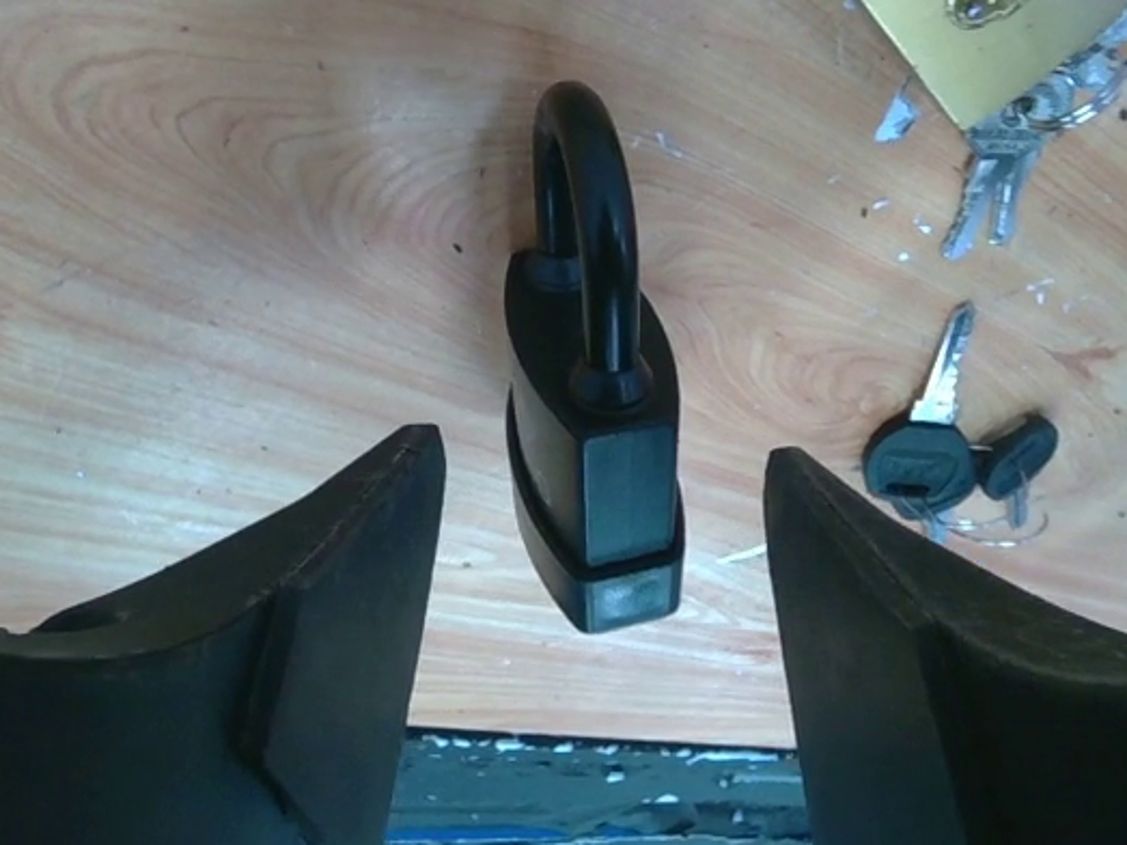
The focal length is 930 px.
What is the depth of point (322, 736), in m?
0.090
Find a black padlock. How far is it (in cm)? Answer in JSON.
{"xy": [591, 410], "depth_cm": 14.0}
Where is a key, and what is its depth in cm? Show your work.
Pixel: (1022, 449)
Endpoints: (997, 498), (1031, 414)
Apparent size = sqrt((1031 - 997)^2 + (498 - 414)^2) = 91 px
Physical size: about 2.7 cm
Distance = focal length * physical size / apparent size = 930 * 2.7 / 91 = 27.6 cm
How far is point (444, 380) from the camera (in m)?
0.193
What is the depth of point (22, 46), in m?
0.129
